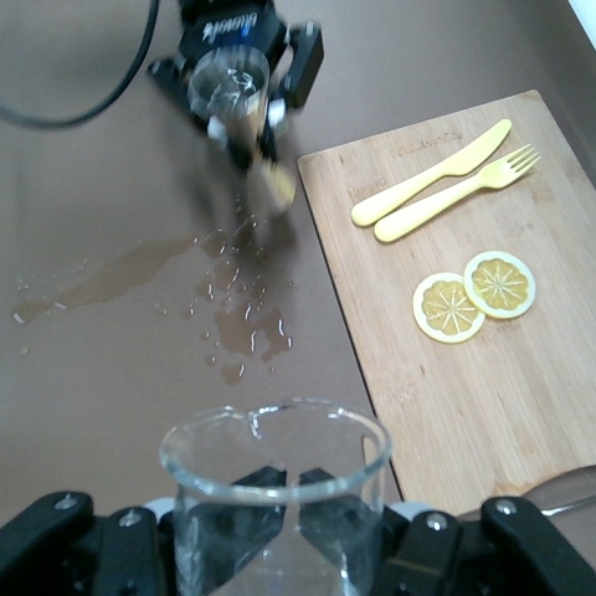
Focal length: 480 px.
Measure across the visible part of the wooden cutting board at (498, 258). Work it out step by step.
True size ≈ 31.8 cm
Opposite edges: (452, 114), (567, 469)
Apparent size = √((567 − 452)² + (469 − 114)²) = 373 px
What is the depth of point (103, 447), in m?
0.392
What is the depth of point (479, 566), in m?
0.098
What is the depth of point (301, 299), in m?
0.419
